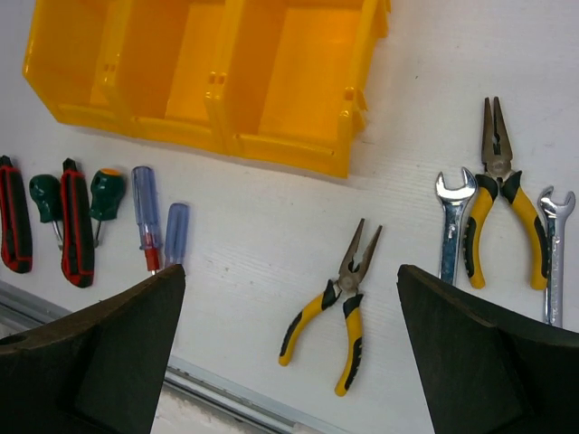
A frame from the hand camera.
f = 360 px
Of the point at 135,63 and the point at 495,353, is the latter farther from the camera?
no
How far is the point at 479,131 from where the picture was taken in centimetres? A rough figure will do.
31
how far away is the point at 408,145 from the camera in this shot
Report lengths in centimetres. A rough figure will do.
32
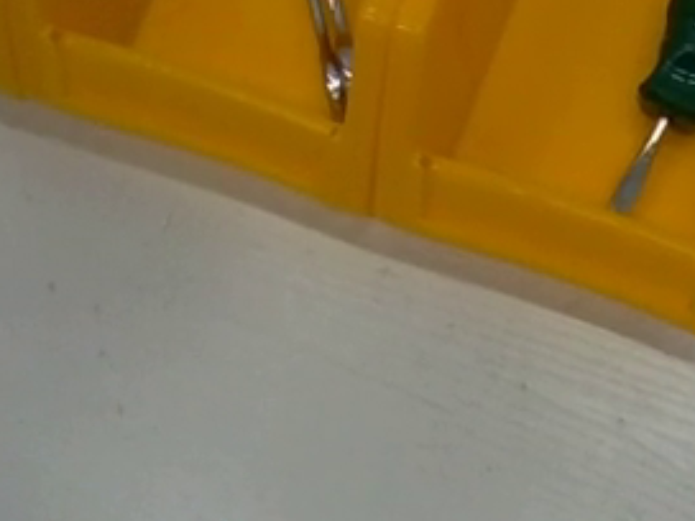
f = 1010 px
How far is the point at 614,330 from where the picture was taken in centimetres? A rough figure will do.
33
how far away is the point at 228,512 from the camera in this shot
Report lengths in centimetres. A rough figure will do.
34
